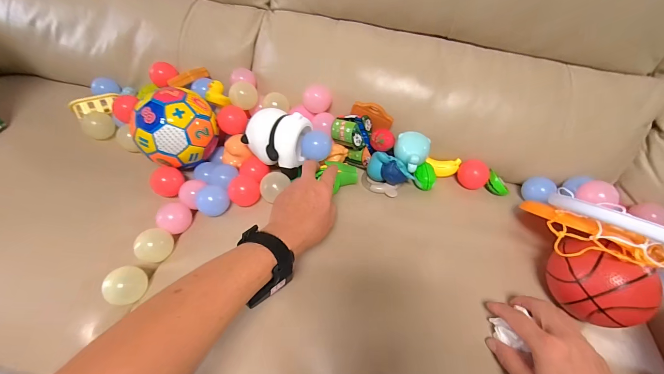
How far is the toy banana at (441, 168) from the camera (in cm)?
58.3
